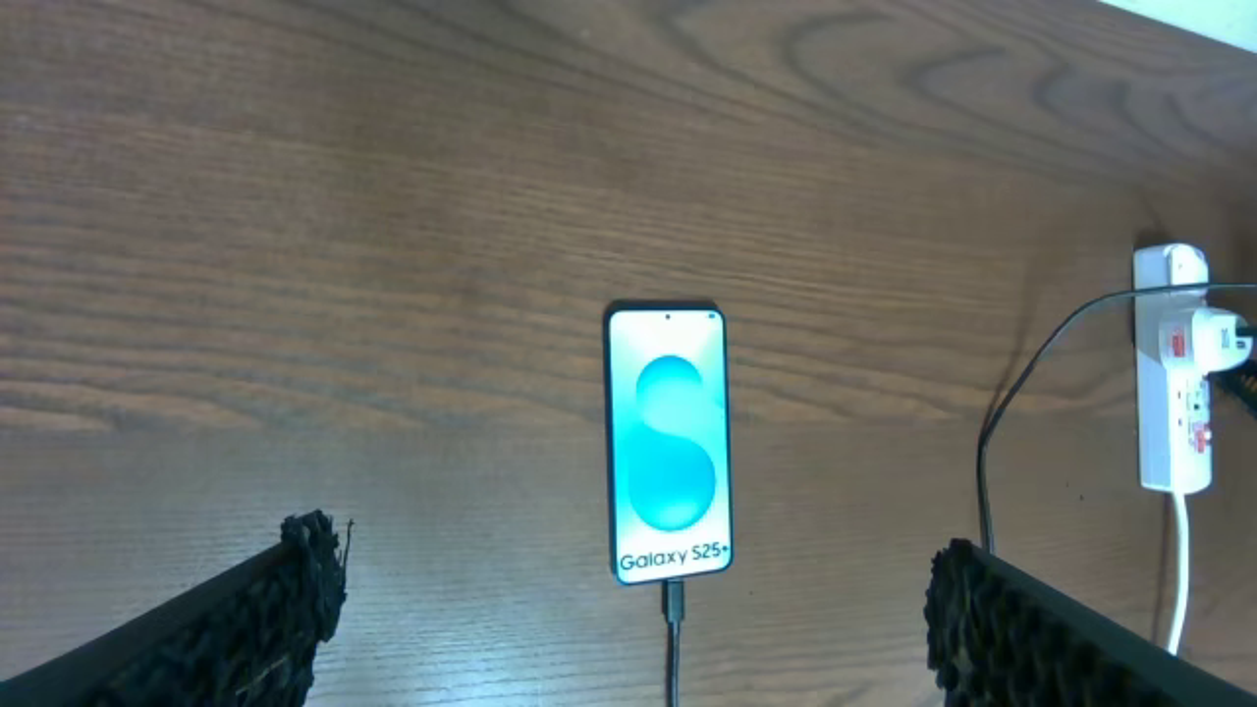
What depth would a depth sensor at the camera report for the phone at pixel <664, 362>? Answer in mm. Answer in a sentence. -> It's 372mm away.
Let me know the length of the phone at pixel <664, 362>. Answer in mm. Answer in a sentence. -> That's around 160mm.
